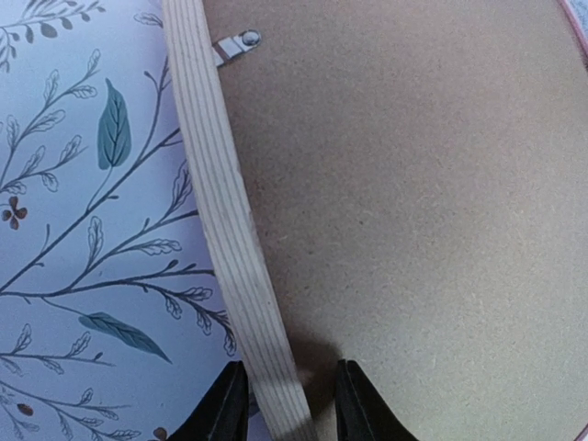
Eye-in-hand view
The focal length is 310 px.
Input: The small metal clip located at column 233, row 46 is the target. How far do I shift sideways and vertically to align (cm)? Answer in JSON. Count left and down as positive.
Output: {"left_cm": 2.1, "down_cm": -9.9}
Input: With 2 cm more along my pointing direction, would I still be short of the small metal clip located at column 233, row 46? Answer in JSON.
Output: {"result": true}
